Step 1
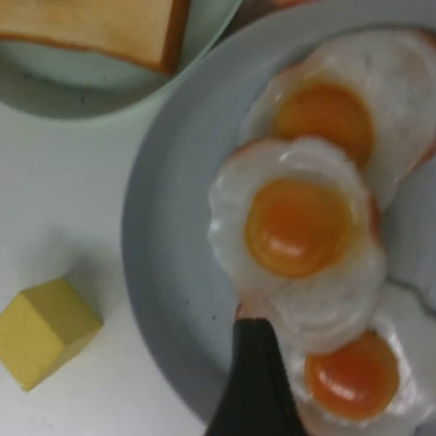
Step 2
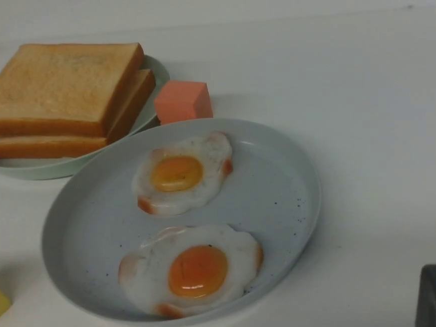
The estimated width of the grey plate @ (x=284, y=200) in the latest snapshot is 18 centimeters.
